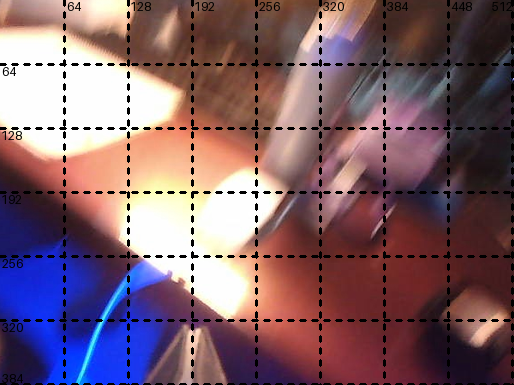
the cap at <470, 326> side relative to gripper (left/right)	right
